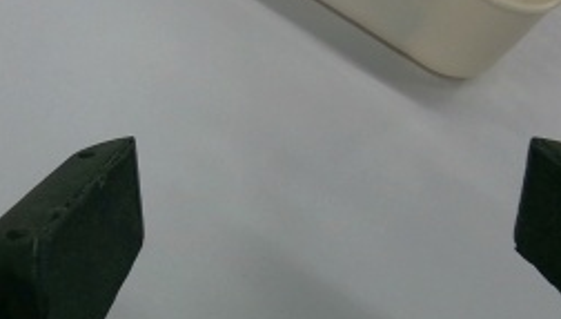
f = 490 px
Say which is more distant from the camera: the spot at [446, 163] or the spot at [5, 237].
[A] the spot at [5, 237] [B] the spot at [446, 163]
[B] the spot at [446, 163]
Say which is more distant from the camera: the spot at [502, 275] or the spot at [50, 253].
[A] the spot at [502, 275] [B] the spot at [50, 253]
[A] the spot at [502, 275]
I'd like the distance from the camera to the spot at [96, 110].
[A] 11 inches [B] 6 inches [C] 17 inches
[B] 6 inches
